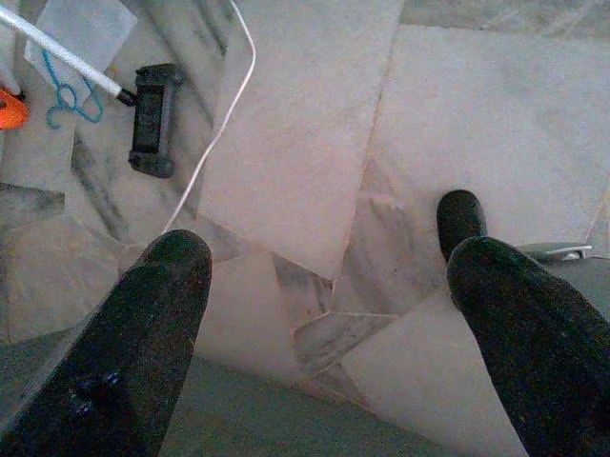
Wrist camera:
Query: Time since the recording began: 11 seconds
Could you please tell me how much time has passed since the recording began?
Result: 11 seconds
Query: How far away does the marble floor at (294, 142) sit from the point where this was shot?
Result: 677 millimeters
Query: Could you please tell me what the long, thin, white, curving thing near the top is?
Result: It appears to be a white cable.
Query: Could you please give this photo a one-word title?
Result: Floor
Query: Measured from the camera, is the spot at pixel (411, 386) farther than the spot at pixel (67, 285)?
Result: No
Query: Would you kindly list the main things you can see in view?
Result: Stone floor, white cord, white rod, dark gripper fingers, small blue, orange and black items
